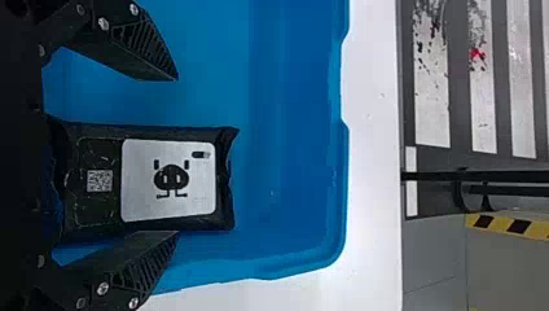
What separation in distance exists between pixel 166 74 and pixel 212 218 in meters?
0.125

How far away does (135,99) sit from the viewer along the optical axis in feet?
0.723

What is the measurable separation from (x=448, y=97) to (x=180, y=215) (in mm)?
2186

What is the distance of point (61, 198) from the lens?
0.173 metres

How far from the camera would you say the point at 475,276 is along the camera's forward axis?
6.052ft

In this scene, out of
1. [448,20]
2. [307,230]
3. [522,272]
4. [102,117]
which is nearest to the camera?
[102,117]

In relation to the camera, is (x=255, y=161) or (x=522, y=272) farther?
(x=522, y=272)

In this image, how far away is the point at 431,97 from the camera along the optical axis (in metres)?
1.833

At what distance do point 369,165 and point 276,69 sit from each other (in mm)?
175

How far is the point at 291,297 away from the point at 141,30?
10.73 inches

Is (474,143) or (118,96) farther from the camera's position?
(474,143)

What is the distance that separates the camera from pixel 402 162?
1629 mm

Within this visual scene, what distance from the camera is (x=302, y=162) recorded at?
0.865 feet

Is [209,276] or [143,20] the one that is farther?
[209,276]

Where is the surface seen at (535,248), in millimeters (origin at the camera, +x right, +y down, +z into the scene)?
(1484, 541, 1612)

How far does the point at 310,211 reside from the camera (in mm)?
250

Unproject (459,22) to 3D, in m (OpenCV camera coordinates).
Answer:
(1.356, -0.990, 2.090)

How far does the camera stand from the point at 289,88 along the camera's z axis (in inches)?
11.21

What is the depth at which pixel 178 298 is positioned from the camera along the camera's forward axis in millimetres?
231

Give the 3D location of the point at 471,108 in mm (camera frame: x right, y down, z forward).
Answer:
(1471, -352, 2117)

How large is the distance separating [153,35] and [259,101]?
0.490 feet

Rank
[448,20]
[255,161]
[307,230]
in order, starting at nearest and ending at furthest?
[307,230]
[255,161]
[448,20]

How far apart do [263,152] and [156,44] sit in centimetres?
15.6
